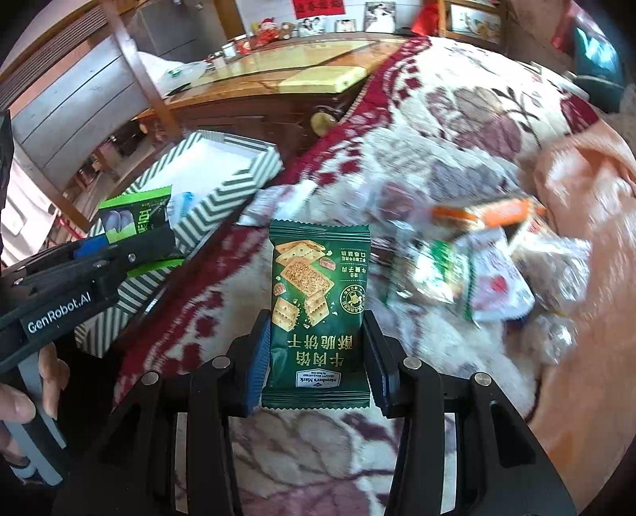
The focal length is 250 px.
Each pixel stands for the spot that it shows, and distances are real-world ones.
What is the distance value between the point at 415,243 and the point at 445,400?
0.125 m

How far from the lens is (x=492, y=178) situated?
0.236 meters

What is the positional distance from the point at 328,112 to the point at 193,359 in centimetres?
56.5

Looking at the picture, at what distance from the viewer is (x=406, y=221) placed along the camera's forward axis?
18.3cm

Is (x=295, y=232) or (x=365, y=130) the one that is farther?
(x=365, y=130)

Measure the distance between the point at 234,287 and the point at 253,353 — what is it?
14.5 cm

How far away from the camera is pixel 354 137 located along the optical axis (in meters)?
0.318

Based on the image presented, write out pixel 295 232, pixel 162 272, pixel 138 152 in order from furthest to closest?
pixel 138 152 → pixel 162 272 → pixel 295 232

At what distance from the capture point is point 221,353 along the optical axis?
18.3 centimetres

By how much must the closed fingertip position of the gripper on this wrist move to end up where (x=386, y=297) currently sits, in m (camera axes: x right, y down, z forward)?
(0.052, -0.008, 0.046)

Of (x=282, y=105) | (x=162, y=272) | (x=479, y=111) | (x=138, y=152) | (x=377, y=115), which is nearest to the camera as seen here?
(x=162, y=272)

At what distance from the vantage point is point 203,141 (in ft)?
1.204

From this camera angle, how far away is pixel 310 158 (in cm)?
31.3

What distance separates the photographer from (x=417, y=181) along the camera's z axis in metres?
0.244

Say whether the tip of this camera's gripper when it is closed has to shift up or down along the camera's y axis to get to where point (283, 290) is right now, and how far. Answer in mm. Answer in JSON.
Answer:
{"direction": "up", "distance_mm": 22}

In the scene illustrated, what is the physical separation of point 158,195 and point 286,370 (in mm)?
129

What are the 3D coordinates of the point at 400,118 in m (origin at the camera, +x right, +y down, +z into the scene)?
(0.141, -0.234, 0.339)

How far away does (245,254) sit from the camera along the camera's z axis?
0.763 ft

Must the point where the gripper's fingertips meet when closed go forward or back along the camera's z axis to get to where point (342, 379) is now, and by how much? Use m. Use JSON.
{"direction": "back", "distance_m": 0.025}

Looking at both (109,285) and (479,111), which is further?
(479,111)

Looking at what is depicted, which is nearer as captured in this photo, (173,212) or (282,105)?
(173,212)

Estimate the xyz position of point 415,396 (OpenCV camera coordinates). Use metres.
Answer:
(0.030, 0.041, 0.061)

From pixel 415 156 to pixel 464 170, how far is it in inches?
2.56

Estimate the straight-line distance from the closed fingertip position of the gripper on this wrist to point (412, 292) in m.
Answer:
0.078

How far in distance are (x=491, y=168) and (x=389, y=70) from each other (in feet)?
0.865

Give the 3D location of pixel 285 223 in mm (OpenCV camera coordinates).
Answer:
(-15, -19, 126)

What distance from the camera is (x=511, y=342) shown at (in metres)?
0.146
